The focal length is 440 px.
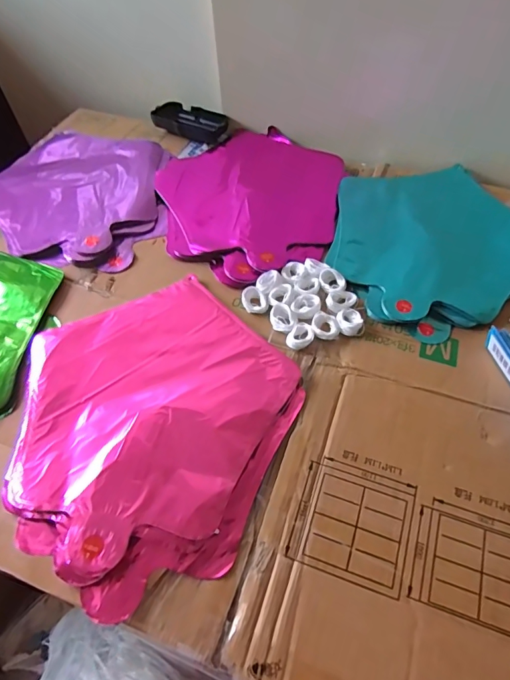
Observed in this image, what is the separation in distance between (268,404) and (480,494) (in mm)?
177

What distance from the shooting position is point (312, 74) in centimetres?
65.4

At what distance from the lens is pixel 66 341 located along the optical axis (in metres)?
0.412

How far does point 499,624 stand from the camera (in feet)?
0.952

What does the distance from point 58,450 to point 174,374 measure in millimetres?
110

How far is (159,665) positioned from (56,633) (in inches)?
5.00

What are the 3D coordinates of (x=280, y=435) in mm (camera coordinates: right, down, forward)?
(21, 79, 361)

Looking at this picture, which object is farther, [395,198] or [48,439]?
[395,198]

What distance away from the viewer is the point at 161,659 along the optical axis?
39.1 centimetres

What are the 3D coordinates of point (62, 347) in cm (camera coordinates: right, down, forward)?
(-18.0, 0.7, 40.8)

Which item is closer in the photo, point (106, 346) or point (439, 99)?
point (106, 346)

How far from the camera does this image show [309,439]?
14.20 inches

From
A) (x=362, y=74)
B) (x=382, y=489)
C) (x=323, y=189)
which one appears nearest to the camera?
(x=382, y=489)

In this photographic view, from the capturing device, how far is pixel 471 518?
32.5cm

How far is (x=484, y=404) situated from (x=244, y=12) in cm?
55.6

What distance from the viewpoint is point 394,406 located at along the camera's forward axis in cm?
37.3

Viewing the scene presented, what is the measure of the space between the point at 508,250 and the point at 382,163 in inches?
8.45

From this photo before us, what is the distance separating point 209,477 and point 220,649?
111mm

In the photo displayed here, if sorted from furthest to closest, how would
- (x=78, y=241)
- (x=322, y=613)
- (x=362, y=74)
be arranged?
1. (x=362, y=74)
2. (x=78, y=241)
3. (x=322, y=613)

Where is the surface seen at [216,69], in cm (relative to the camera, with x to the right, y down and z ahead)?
(-5.1, -36.5, 58.7)

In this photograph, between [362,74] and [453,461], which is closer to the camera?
[453,461]

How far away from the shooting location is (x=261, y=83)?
2.081ft

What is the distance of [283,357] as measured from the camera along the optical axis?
1.294ft
